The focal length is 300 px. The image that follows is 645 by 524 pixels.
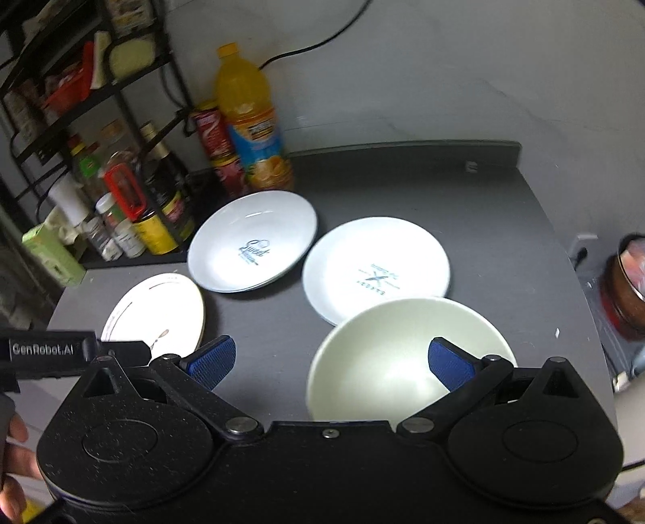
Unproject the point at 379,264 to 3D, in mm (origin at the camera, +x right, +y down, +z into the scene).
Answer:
(64, -5, 386)

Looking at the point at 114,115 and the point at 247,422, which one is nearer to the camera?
the point at 247,422

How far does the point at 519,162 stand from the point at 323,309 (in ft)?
1.585

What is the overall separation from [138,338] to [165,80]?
0.445 m

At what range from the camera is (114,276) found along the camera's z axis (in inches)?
19.56

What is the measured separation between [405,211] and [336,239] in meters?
0.130

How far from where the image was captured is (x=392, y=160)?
20.25 inches

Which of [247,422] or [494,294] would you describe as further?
[494,294]

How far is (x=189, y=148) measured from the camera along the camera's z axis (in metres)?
0.516

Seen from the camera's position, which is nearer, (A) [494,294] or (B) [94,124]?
(A) [494,294]

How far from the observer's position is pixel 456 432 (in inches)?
2.02

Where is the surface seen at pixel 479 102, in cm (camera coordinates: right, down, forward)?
(25.8, -28.6, 41.3)

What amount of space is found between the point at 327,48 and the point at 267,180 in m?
0.243

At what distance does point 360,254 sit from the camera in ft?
1.305

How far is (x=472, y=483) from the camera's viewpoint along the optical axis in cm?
3.7

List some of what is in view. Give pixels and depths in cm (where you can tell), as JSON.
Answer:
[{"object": "pale cream bowl", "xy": [403, 355], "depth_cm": 25.8}, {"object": "brown container", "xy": [626, 285]}]

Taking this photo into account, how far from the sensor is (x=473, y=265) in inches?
14.39

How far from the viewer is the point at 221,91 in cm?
36.5
